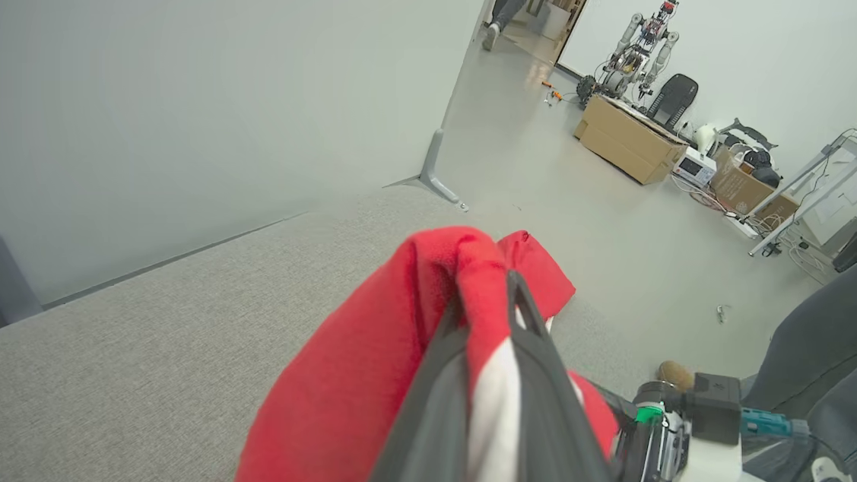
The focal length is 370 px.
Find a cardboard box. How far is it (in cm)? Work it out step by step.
Location: (616, 131)
Endpoints: (584, 112), (671, 167)
Span in pixels = √((671 - 584)² + (167 - 112)²) = 103 px
True span ≈ 74.3 cm
Distance from the camera = focal length × true span / span in pixels = 370 × 74.3 / 103 = 266.9 cm
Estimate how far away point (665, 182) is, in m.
2.890
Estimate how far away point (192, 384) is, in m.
0.274
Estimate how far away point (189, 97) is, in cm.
52.3
